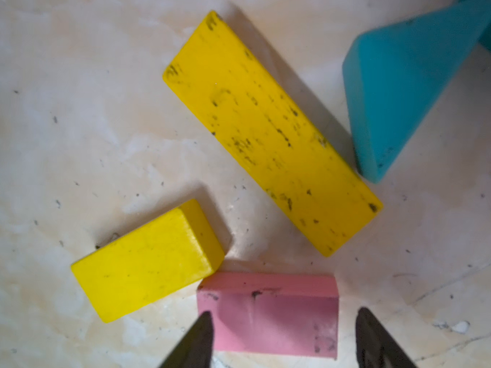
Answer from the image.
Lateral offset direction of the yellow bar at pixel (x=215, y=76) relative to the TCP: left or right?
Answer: Left, I think.
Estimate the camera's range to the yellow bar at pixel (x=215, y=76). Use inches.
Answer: The depth is 3.5 in.
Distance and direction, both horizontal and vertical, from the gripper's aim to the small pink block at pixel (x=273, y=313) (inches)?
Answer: The offset is 0.1 in left and 0.0 in up.
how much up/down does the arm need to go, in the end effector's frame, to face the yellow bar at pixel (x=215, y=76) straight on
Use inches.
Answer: That's 3.3 in up, gripper frame.
